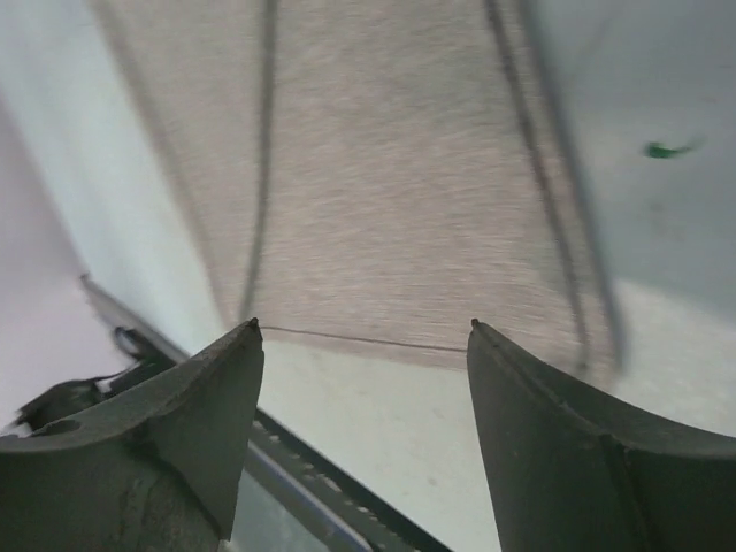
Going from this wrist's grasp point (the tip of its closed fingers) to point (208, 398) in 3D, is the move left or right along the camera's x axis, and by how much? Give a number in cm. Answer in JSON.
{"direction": "left", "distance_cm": 3.0}

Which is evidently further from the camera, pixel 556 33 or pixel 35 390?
pixel 35 390

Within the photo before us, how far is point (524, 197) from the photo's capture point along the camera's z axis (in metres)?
0.15

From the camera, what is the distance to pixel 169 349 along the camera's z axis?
21.82 inches

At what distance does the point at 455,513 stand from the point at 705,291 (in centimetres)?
19.7

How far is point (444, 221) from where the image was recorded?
18.1 centimetres

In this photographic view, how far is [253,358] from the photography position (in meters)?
0.13

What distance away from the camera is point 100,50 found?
33.0cm

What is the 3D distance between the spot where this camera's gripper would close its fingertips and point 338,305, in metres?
0.11

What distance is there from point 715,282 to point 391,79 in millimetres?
115

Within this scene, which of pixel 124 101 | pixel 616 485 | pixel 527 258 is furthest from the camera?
pixel 124 101

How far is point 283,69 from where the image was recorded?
207 millimetres

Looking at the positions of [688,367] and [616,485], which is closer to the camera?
[616,485]

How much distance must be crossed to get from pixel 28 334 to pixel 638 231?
0.88 m

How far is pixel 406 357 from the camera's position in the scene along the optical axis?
0.772 ft

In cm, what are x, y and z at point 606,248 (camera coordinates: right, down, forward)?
(6.9, -0.8, 14.2)

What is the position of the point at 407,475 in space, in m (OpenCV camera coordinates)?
(0.024, 0.119, 0.294)

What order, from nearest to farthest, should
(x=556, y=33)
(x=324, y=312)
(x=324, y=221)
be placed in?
1. (x=556, y=33)
2. (x=324, y=221)
3. (x=324, y=312)

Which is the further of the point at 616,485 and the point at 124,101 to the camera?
the point at 124,101

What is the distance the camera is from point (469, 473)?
9.65 inches

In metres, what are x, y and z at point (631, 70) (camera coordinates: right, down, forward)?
(0.063, -0.049, 0.118)

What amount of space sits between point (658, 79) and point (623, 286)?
5.7cm

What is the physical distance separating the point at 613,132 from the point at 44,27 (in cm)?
44.5

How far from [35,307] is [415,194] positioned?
0.79 m

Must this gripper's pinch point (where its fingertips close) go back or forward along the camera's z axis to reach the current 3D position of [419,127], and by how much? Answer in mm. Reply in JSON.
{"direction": "forward", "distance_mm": 21}

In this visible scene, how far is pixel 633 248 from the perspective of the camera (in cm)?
13.7

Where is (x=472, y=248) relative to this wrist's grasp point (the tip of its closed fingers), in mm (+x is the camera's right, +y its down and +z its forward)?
(39, -27, 28)
